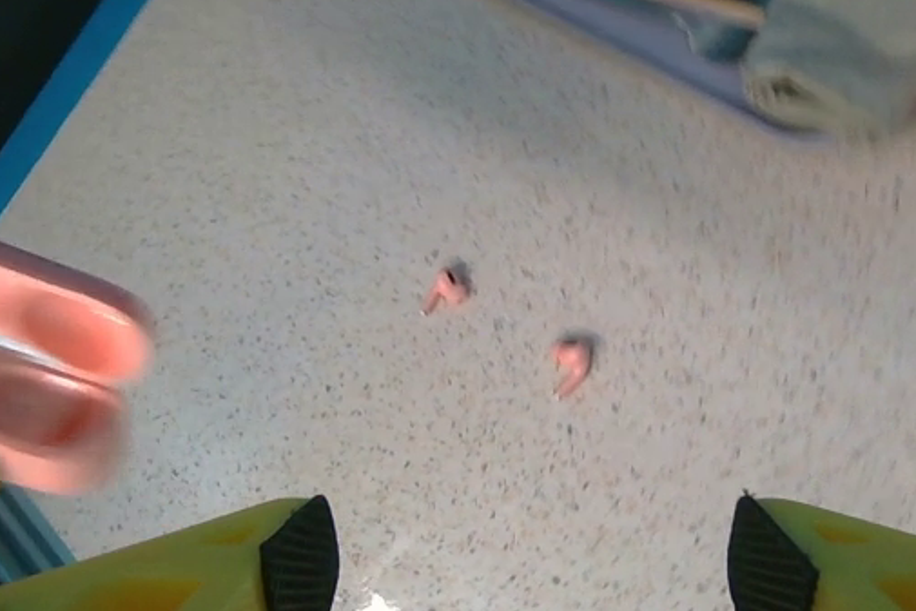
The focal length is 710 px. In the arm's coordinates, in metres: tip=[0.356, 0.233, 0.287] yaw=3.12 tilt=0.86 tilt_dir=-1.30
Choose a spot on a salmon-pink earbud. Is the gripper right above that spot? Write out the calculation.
Salmon-pink earbud: pixel (572, 352)
Where the gripper would land: (716, 530)
Gap right in the image ≈ -0.063 m
Gap up in the image ≈ 0.090 m
Image right, in the arm's axes = (cos(yaw), sin(yaw)) = (cos(3.12), sin(3.12)) = (-1.000, 0.022)
Image up, in the arm's axes = (-sin(yaw), cos(yaw)) = (-0.022, -1.000)
Move = gap right * image right + gap up * image up = -0.063 * (-1.000, 0.022) + 0.090 * (-0.022, -1.000) = (0.061, -0.091) m
New position = tip + move = (0.356, 0.233) + (0.061, -0.091) = (0.417, 0.142) m
Distance to move = sqrt(0.061^2 + (-0.091)^2) = 0.110 m
Lined up (within 0.02 m)? 0.110 >= 0.02, so no
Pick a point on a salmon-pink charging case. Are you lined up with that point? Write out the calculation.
Salmon-pink charging case: pixel (38, 339)
Where the gripper would land: (716, 530)
Gap right in the image ≈ -0.115 m
Gap up in the image ≈ 0.041 m
Image right, in the arm's axes = (cos(yaw), sin(yaw)) = (cos(3.12), sin(3.12)) = (-1.000, 0.022)
Image up, in the arm's axes = (-sin(yaw), cos(yaw)) = (-0.022, -1.000)
Move = gap right * image right + gap up * image up = -0.115 * (-1.000, 0.022) + 0.041 * (-0.022, -1.000) = (0.114, -0.044) m
New position = tip + move = (0.356, 0.233) + (0.114, -0.044) = (0.470, 0.189) m
Distance to move = sqrt(0.114^2 + (-0.044)^2) = 0.122 m
Lined up (within 0.02 m)? 0.122 >= 0.02, so no
